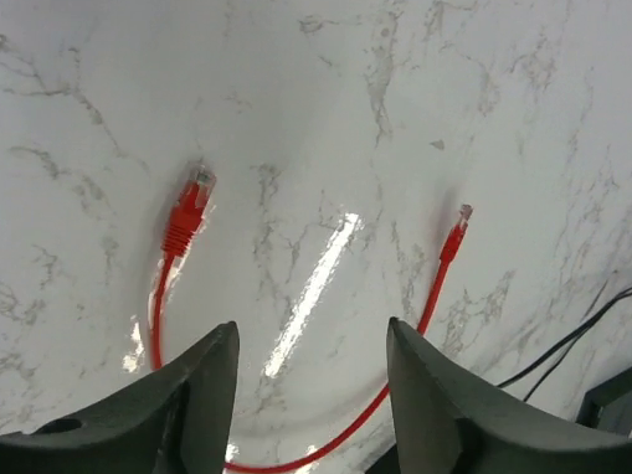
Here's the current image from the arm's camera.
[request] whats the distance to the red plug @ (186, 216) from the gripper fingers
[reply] 10.9 cm
